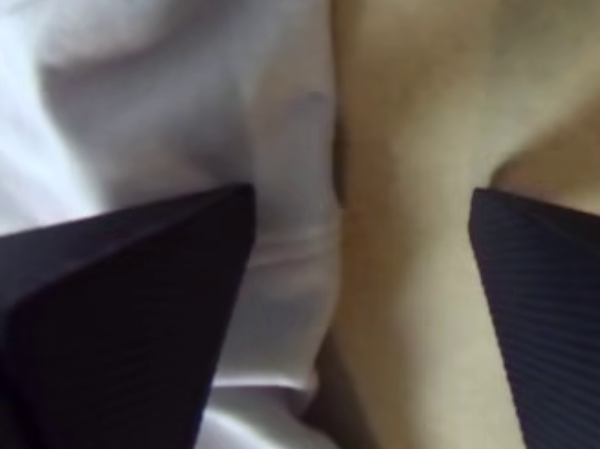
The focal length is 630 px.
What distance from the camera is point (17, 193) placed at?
163 millimetres

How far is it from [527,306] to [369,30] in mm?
58

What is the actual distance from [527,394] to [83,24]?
0.098 metres

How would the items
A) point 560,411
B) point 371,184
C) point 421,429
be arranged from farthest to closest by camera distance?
point 421,429 > point 371,184 > point 560,411

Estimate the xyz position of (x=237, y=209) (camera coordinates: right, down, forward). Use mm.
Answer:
(-10, -2, 107)

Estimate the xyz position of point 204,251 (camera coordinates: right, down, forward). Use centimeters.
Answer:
(-1.4, 0.4, 9.3)

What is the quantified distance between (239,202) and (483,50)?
5.0 centimetres

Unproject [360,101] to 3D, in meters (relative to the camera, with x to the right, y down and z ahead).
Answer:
(0.011, -0.023, 0.115)

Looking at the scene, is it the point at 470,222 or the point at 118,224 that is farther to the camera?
the point at 470,222

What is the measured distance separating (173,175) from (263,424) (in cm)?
6.4

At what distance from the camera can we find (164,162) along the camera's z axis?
4.70 inches

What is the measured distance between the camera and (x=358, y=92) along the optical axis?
0.376 feet

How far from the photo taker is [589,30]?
93mm

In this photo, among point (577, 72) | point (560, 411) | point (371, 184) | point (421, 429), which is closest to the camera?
point (560, 411)

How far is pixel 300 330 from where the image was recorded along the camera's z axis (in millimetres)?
131

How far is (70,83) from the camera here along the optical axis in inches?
4.62

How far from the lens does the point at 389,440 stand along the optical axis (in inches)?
6.40

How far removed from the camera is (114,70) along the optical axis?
0.114 m

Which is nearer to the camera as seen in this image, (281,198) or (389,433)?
(281,198)

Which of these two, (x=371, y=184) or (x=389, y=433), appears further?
(x=389, y=433)

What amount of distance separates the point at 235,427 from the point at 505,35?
10.8 cm

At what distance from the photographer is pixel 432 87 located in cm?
11.1
